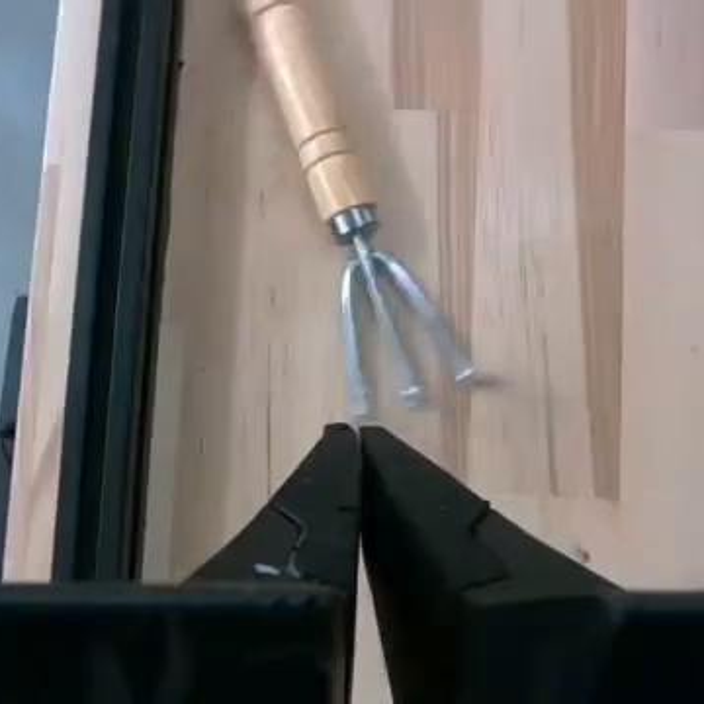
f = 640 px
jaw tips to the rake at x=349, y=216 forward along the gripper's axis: 10.4 centimetres
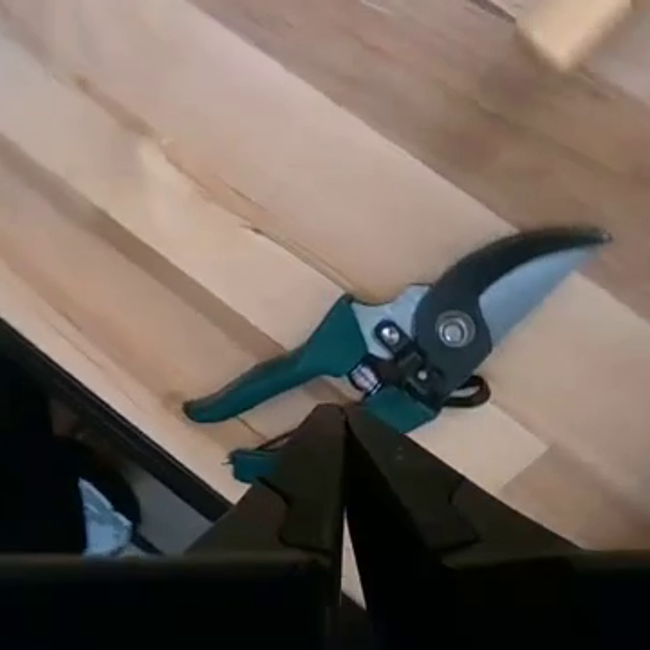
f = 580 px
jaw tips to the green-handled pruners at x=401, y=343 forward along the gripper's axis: 8.3 centimetres
